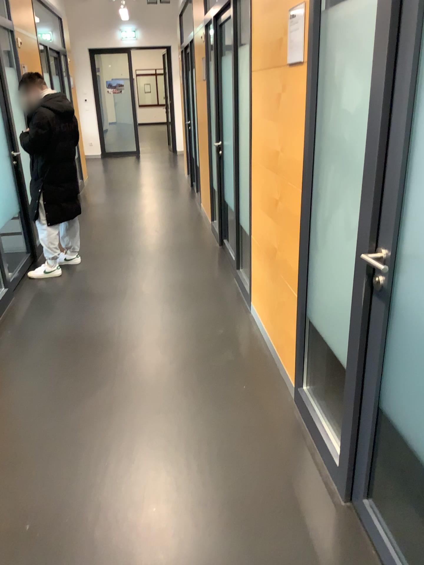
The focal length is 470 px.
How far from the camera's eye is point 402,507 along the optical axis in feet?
5.79

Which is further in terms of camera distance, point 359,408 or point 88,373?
point 88,373

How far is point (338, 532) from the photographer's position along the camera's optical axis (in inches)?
65.6

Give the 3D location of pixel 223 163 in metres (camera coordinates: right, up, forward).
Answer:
(0.11, 1.03, 4.28)

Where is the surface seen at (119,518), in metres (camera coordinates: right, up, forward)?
(-0.34, -0.91, 1.75)

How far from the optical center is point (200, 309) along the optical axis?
3410mm

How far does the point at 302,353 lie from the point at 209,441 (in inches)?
25.8

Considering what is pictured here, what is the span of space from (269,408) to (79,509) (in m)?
0.99

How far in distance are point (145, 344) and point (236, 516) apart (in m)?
1.39

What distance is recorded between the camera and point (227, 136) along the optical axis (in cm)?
406

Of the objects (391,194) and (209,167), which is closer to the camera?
(391,194)

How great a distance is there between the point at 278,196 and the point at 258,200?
434 millimetres

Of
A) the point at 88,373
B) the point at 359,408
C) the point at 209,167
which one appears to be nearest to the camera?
the point at 359,408

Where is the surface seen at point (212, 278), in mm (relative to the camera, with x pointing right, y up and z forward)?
(8, -15, 3959)

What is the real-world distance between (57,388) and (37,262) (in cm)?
211

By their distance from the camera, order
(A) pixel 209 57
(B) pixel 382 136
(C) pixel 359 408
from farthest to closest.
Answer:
(A) pixel 209 57 > (C) pixel 359 408 > (B) pixel 382 136

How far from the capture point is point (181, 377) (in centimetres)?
261

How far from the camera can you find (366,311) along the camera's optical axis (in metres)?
1.49

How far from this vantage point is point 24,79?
3.90m

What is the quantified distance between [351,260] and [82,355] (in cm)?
187

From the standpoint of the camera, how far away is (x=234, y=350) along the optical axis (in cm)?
284

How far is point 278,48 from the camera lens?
2152mm

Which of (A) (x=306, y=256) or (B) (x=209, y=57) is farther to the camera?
(B) (x=209, y=57)
